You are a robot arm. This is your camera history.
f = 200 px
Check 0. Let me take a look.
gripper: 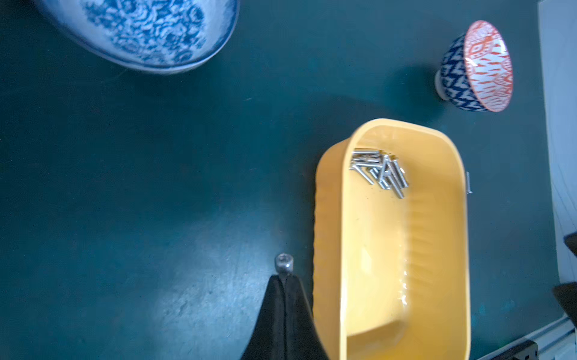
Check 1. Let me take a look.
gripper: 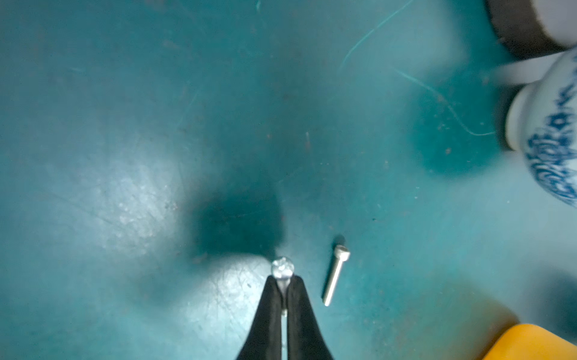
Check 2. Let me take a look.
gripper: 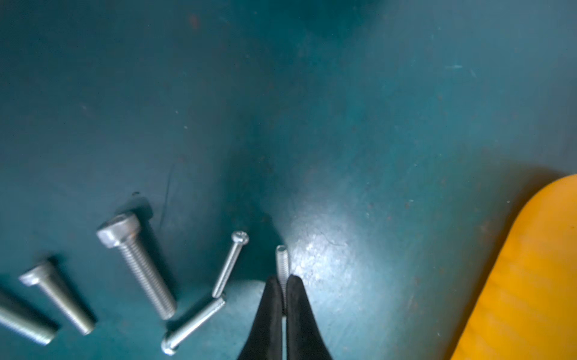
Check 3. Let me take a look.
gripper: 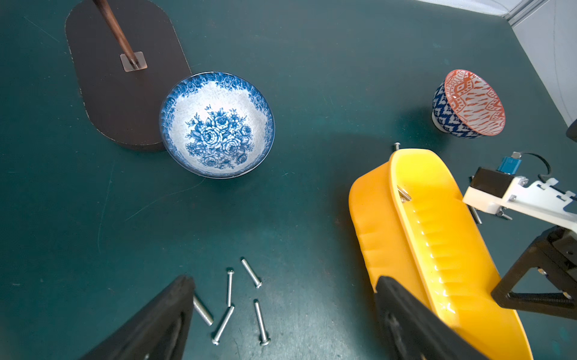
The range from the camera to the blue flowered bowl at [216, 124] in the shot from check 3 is 10 inches.
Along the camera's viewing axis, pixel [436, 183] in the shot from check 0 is 9 inches out.
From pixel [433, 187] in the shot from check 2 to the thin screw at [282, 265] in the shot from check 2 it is 3 inches.
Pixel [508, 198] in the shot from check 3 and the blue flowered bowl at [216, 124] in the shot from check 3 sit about 13 inches from each other.
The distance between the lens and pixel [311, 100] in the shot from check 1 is 4 inches.
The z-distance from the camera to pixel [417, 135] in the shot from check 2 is 4 inches.
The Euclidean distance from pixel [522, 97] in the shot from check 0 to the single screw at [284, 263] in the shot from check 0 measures 24 inches.
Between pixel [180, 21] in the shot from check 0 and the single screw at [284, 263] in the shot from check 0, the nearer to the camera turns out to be the single screw at [284, 263] in the shot from check 0.
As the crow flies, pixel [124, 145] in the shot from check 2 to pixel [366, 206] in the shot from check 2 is 4 inches.
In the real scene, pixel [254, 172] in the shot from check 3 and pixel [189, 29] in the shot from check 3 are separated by 9 inches, point to point.
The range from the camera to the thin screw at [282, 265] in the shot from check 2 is 4 inches.
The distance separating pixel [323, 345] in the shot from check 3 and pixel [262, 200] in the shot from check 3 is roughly 6 inches.
